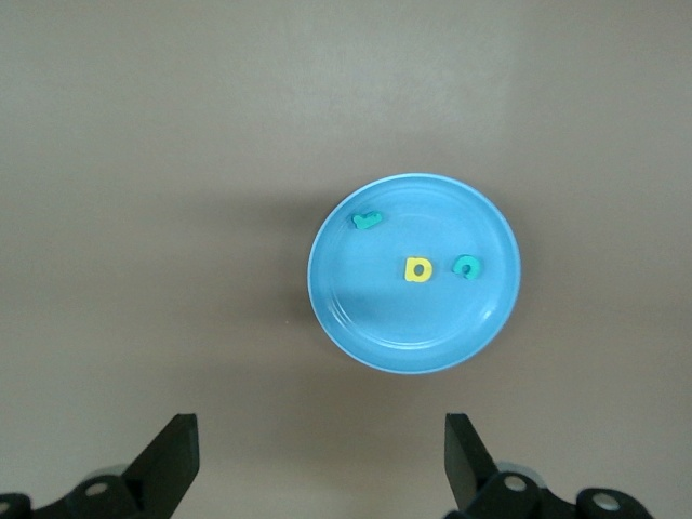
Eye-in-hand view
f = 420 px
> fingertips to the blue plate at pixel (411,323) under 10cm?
no
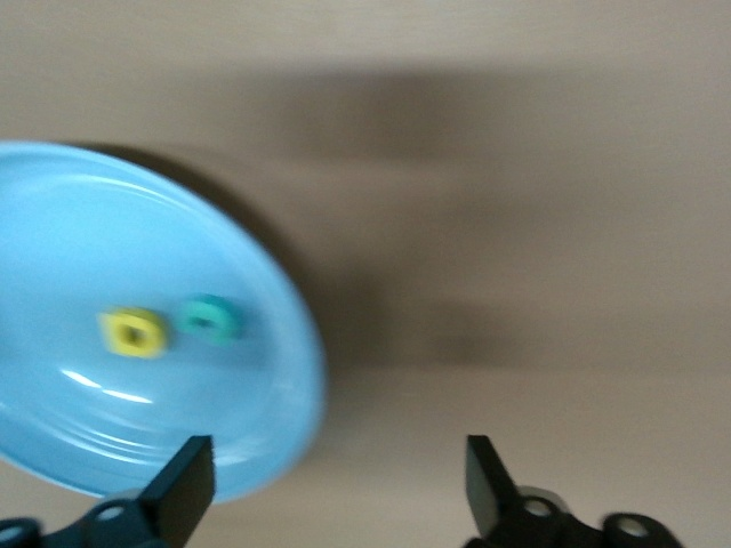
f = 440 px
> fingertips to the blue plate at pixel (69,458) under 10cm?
no
